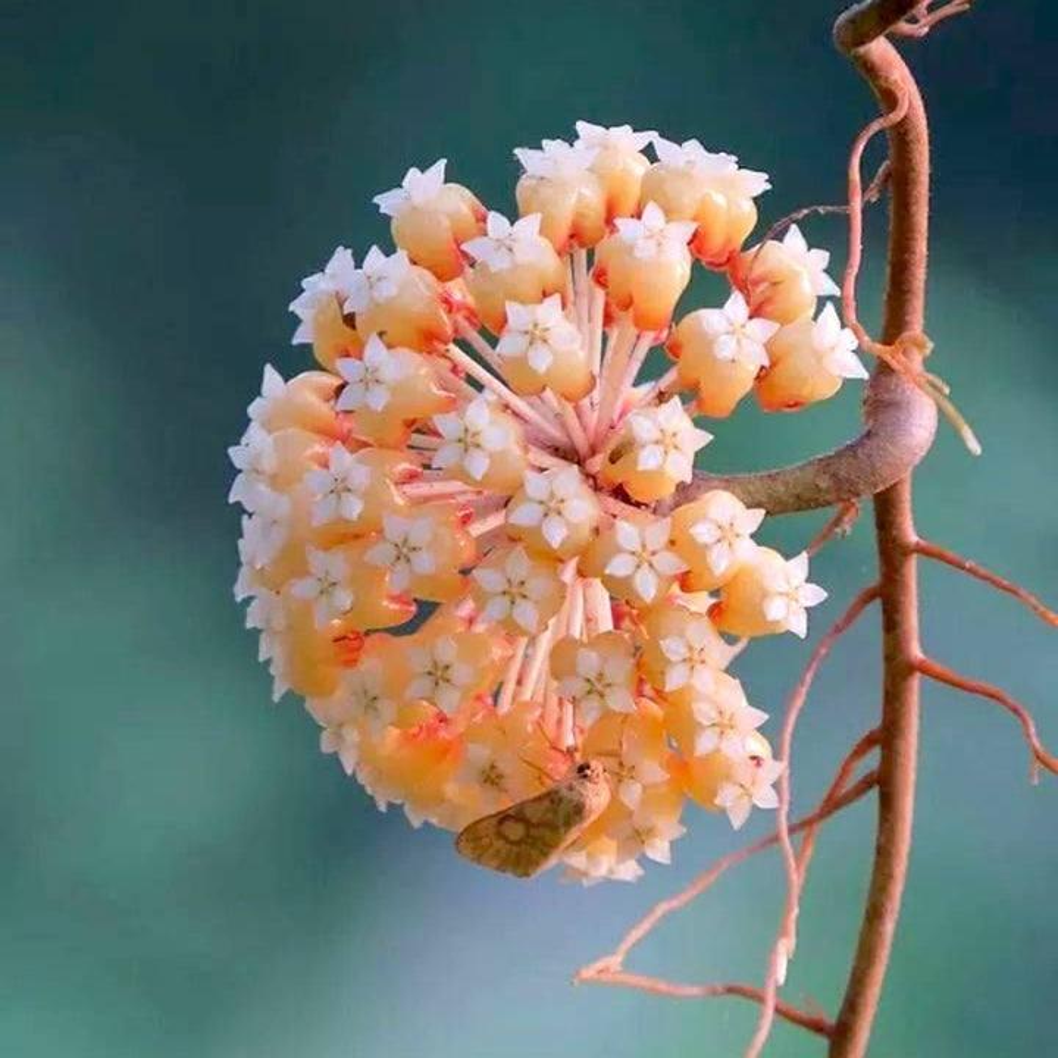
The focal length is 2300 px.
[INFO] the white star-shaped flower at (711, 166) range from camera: 184 mm
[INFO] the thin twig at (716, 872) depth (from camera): 193 mm
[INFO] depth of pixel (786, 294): 183 mm
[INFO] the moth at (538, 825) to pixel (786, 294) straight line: 46 mm
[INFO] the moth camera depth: 181 mm
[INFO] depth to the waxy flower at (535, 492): 175 mm
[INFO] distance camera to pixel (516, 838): 183 mm
